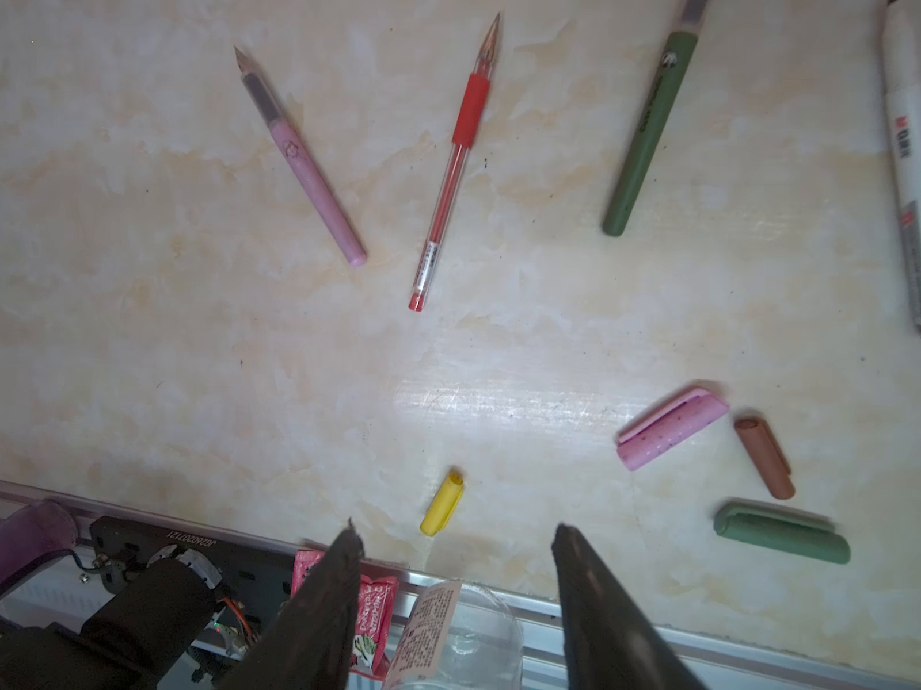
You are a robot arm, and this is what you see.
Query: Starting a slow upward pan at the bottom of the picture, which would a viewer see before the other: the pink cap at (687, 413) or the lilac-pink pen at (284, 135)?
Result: The pink cap
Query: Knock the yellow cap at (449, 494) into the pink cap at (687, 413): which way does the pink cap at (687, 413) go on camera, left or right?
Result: Right
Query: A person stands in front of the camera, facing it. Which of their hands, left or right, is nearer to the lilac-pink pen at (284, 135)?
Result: Right
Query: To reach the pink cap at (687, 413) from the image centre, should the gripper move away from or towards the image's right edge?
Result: Towards
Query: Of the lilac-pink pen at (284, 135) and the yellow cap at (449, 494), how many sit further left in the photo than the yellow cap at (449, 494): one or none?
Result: One
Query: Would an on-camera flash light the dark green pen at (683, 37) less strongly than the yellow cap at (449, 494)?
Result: No
